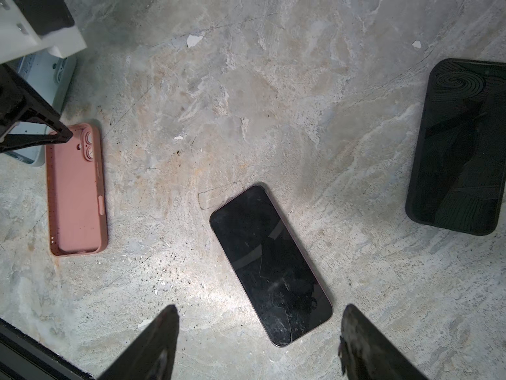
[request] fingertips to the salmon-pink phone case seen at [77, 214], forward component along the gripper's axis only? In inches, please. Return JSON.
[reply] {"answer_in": 6.8}
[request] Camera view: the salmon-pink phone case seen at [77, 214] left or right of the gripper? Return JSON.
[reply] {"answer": "left"}
